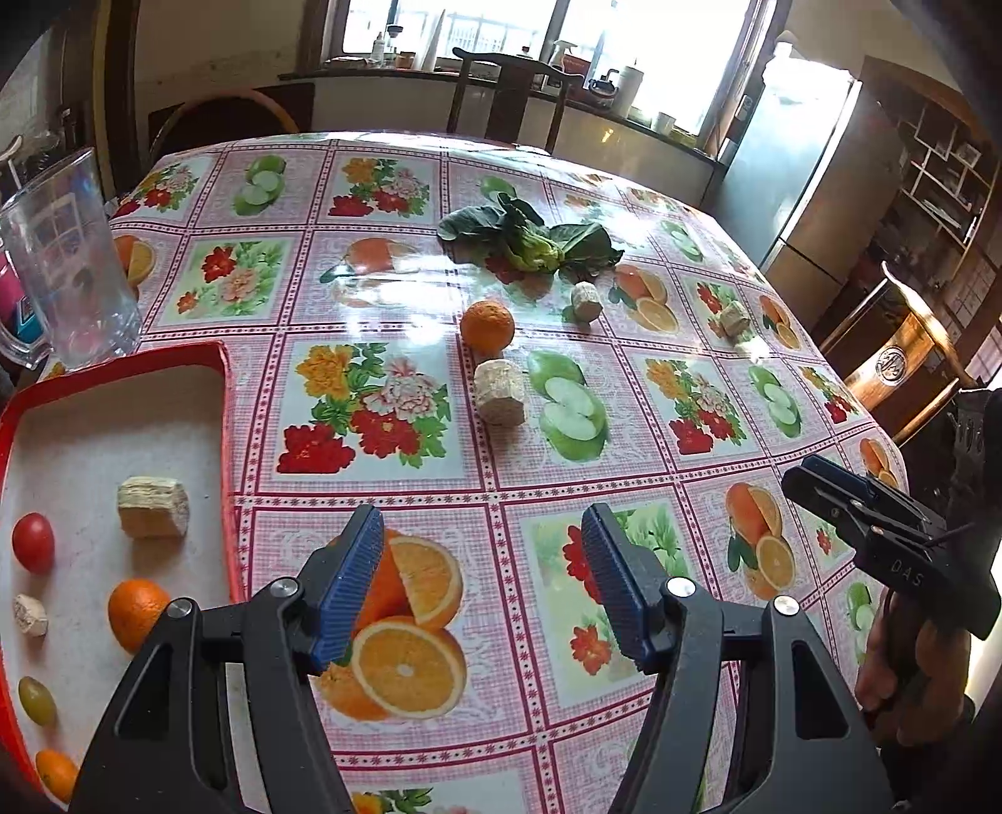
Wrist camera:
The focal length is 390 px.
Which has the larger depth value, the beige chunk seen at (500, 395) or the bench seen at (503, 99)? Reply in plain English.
Between the beige chunk seen at (500, 395) and the bench seen at (503, 99), the greater distance from the camera belongs to the bench.
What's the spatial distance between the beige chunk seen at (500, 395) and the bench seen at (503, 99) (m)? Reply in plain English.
The actual distance between the beige chunk seen at (500, 395) and the bench seen at (503, 99) is close to 1.341 m.
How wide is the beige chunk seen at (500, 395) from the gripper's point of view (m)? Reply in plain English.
The real-world width of the beige chunk seen at (500, 395) is close to 0.027 m.
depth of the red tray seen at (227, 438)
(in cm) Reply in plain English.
Measured from the camera, the red tray seen at (227, 438) is 14.5 cm away.
